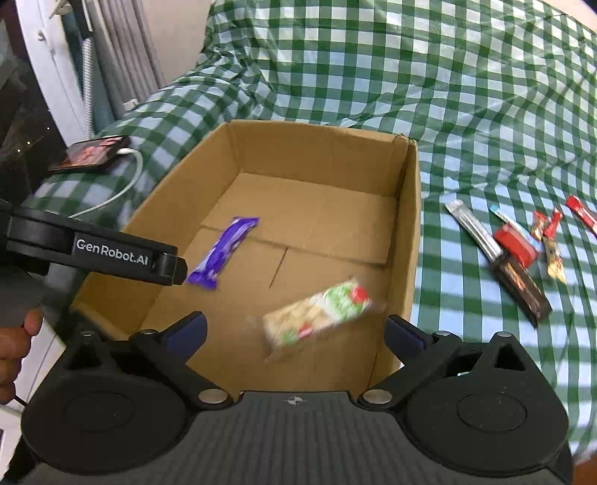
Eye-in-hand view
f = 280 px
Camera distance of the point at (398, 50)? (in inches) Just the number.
18.0
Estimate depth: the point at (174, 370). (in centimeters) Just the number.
6.6
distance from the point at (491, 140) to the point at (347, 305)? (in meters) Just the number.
0.487
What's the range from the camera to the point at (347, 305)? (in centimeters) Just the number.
26.3
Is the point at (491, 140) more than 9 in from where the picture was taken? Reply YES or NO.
YES
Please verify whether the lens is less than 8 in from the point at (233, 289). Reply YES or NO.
NO
